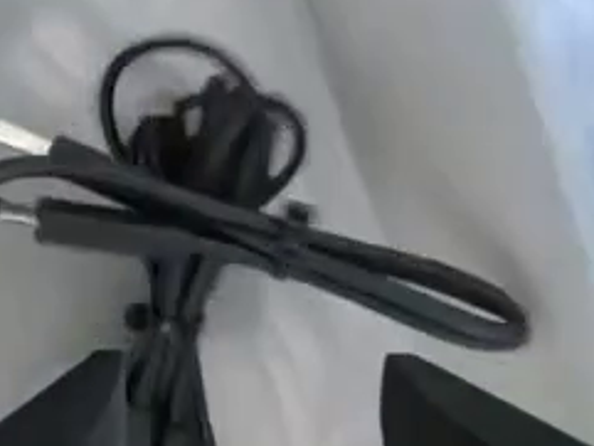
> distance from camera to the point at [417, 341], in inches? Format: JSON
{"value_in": 8.9}
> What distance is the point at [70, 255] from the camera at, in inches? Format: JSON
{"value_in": 7.8}
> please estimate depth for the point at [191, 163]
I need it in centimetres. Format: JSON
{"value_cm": 18.3}
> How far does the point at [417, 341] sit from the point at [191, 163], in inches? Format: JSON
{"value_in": 3.3}
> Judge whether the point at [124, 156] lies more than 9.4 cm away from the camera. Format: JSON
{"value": true}
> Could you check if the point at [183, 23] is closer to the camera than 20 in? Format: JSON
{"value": true}
